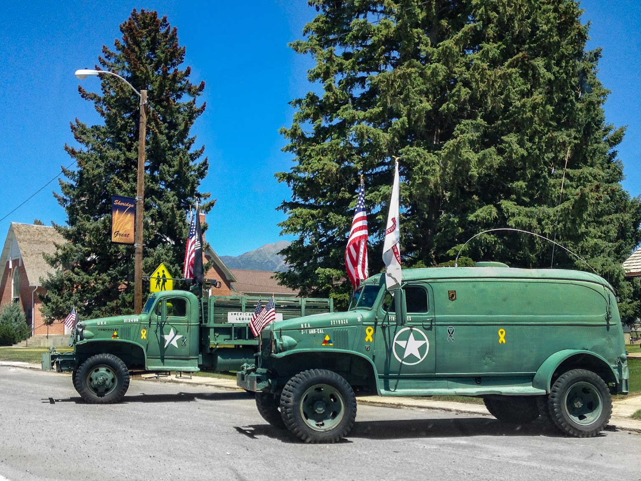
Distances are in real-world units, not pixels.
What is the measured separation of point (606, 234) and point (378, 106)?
15.8 meters

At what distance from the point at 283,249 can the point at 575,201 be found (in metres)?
9.64

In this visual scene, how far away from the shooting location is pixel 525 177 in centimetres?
2202

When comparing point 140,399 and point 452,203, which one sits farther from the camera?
point 452,203

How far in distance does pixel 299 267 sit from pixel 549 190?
8.66m

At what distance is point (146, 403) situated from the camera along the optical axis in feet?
48.3

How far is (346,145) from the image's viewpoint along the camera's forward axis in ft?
73.1

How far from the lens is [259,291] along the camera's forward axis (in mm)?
59550

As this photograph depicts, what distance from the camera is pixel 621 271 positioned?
25.1 metres

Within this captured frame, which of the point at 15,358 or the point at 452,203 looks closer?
the point at 452,203

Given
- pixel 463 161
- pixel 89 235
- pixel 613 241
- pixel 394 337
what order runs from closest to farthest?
1. pixel 394 337
2. pixel 463 161
3. pixel 89 235
4. pixel 613 241

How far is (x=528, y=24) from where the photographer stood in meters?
22.2

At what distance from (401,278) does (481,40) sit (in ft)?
52.0

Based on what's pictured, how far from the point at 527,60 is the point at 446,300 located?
14.3 m

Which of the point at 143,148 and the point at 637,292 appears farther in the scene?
the point at 637,292

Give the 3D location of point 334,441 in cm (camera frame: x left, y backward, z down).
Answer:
(-18, -919, 272)

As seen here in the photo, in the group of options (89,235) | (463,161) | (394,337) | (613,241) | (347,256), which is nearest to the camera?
(394,337)

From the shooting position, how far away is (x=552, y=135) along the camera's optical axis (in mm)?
21821

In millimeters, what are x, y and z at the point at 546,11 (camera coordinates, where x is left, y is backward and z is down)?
(-7429, -22381, -7524)

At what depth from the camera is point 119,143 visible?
96.3 feet

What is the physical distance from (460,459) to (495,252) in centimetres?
1384

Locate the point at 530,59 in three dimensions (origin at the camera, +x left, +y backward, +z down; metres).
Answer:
(-6.80, -22.06, -5.87)

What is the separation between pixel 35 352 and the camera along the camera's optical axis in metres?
35.8
